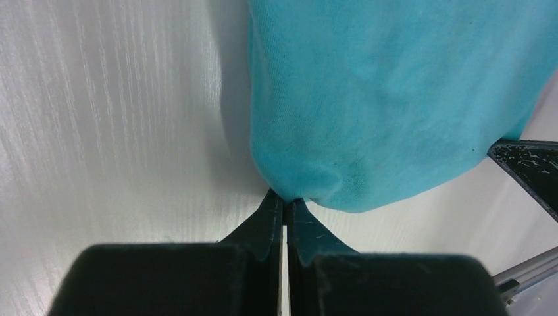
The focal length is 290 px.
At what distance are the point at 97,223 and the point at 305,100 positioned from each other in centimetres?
10.1

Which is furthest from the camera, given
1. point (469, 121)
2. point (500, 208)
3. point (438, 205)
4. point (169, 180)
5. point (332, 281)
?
point (500, 208)

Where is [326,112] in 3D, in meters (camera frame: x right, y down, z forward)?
(0.019, -0.021, 0.130)

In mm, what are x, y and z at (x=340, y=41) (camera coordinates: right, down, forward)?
(24, -48, 118)

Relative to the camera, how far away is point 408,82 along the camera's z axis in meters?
0.145

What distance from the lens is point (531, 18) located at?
16.3 centimetres

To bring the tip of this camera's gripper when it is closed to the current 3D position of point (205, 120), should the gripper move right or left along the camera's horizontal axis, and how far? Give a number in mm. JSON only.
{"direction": "left", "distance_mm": 32}

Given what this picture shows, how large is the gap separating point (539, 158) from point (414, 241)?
0.110m

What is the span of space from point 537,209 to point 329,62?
1.261 feet

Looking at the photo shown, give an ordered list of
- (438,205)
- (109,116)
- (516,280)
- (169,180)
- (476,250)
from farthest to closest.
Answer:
1. (516,280)
2. (476,250)
3. (438,205)
4. (169,180)
5. (109,116)

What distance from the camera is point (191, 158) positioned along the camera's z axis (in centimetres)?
12.1

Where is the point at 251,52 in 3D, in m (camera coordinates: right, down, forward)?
(-0.013, -0.041, 0.111)

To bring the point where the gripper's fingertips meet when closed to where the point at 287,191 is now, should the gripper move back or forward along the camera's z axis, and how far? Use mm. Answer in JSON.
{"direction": "back", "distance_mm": 19}

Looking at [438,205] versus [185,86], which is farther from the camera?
[438,205]

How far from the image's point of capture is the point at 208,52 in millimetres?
105

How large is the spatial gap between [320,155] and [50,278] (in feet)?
0.425

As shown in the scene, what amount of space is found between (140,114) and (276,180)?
0.061 meters

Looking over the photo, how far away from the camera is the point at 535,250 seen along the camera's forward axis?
0.430 m

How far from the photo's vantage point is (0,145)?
0.299 ft

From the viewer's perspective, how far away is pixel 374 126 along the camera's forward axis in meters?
0.147

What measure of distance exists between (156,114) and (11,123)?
0.043 metres

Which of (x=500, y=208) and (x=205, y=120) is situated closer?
(x=205, y=120)

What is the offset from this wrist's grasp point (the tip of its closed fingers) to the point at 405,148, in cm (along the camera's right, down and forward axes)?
(7.1, -2.5, 1.8)

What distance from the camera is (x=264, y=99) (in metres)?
0.117

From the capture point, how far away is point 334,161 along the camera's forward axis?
0.147 m

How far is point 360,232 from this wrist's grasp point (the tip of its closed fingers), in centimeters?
8.4
